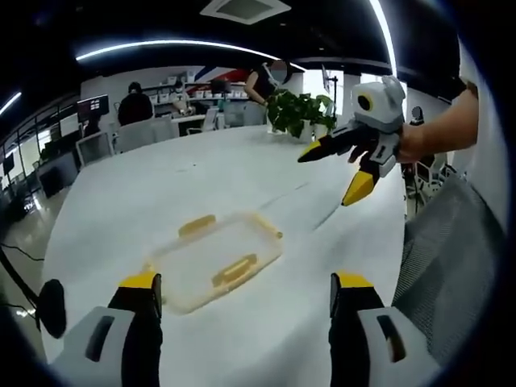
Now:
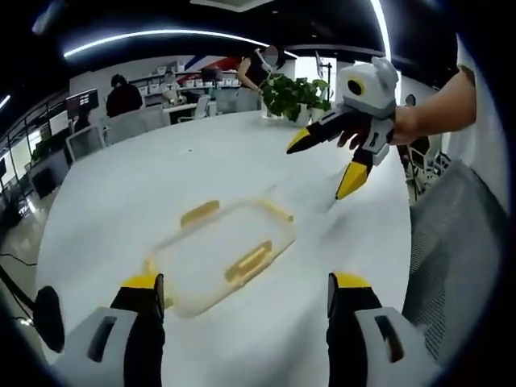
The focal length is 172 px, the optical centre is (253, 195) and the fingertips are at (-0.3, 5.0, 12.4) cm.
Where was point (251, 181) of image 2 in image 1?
[248, 197]
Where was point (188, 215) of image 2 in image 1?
[186, 227]
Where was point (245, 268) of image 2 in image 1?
[230, 276]
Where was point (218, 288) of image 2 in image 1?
[206, 292]
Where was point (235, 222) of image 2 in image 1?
[228, 236]
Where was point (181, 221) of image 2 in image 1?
[179, 232]
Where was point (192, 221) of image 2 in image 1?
[188, 233]
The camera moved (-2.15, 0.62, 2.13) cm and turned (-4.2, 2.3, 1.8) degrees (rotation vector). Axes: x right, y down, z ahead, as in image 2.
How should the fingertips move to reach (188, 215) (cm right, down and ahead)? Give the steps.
Same point in image 1: (186, 227)
Lens distortion: small
Without the rotation = (186, 227) rotated by (4.2, -2.3, -1.8) degrees = (180, 217)
Disparity in x = 180 - 188 = -8 px, too small to triangulate
Estimated depth ≈ 20.1 cm
Right of the camera ≈ -8.1 cm
Down from the camera ≈ 2.5 cm
From the fingertips = (right, down, depth) - fingertips = (-8.1, 2.5, 20.1) - (-0.3, 5.0, 12.4) = (-7.8, -2.5, 7.7) cm
Between the fingers? no
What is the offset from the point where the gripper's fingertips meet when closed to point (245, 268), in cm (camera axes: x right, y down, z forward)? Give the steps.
Same point in image 1: (230, 276)
Lens distortion: small
Without the rotation = (230, 276) rotated by (4.2, -2.3, -1.8) degrees = (226, 262)
Disparity in x = 226 - 245 = -19 px
Pixels from centre = 226 - 253 = -27 px
Depth = (focal length × move right - pixels from centre × move ahead) / disparity = (172 × (-2.15) - (-27) × 2.13) / (-19) = (-369.8 - (-57.51)) / (-19) = -312.29 / (-19) = 16.4 cm
Right of the camera ≈ -0.8 cm
Down from the camera ≈ 7.5 cm
From the fingertips = (right, down, depth) - fingertips = (-0.8, 7.5, 16.4) - (-0.3, 5.0, 12.4) = (-0.5, 2.5, 4.0) cm
Between the fingers? no
